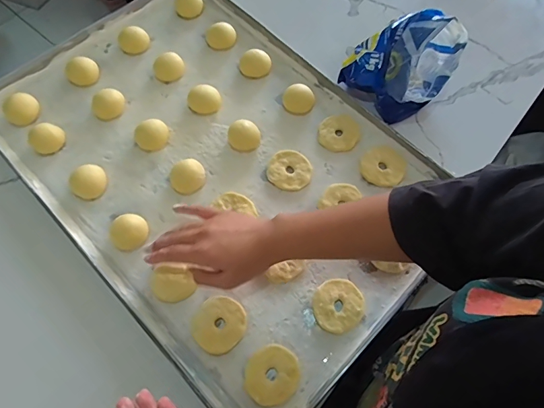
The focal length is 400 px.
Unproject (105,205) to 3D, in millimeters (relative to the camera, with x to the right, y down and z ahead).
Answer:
(-216, 0, 540)

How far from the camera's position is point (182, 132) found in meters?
0.577

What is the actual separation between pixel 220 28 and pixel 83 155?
0.278 m

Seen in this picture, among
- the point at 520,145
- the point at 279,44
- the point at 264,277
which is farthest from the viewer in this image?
the point at 520,145

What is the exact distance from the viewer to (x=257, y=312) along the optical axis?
484 mm

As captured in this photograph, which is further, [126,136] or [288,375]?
[126,136]

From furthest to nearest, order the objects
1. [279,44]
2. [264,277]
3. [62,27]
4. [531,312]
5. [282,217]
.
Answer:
[62,27] → [279,44] → [264,277] → [282,217] → [531,312]

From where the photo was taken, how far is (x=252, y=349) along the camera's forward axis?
46.9cm

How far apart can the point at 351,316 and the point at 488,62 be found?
0.479 meters

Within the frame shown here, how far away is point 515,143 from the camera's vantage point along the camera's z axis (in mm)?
1024

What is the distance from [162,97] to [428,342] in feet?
1.620

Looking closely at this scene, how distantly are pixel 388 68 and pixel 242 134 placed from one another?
22.3 cm

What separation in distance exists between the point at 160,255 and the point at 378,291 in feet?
0.855

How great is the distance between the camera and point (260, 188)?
0.548 metres

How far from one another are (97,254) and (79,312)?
75 mm

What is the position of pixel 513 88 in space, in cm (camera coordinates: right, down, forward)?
(37.8, -18.1, 59.3)

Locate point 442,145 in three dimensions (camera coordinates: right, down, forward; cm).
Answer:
(24.9, -8.6, 56.3)

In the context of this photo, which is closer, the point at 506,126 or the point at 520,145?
the point at 506,126

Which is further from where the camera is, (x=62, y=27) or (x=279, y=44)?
(x=62, y=27)

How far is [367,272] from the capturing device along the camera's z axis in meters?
0.498

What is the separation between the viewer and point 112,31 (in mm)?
642

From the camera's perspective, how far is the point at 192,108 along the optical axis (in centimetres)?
58.1

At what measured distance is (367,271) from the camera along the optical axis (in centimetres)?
49.9
